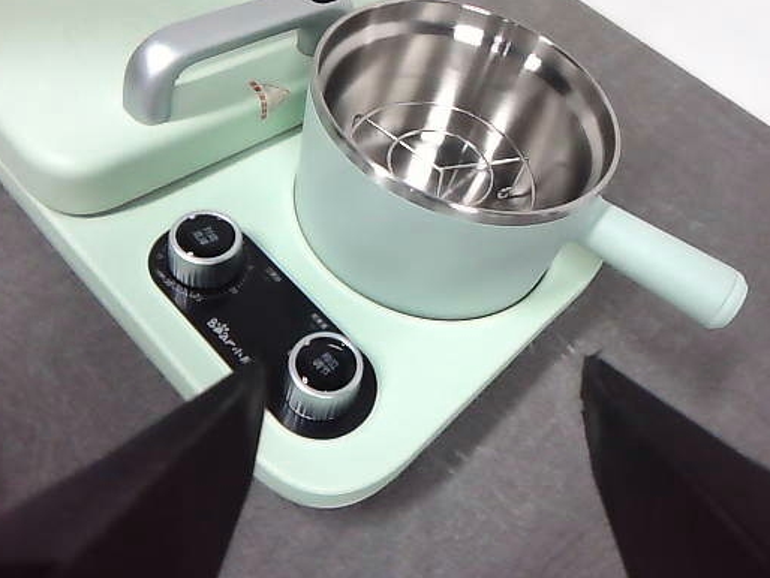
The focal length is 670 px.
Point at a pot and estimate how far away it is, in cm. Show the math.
Pixel: (462, 143)
Opposite edges: (518, 299), (527, 29)
Apparent size = √((527 - 518)² + (299 - 29)²) = 270 px
Physical size ≈ 14.3 cm
Depth = focal length · physical size / apparent size = 670 · 14.3 / 270 = 35.5 cm
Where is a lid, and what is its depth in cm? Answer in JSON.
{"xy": [36, 33], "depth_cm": 35.2}
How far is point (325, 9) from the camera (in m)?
0.369
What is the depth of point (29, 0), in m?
0.368
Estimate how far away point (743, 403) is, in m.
0.427
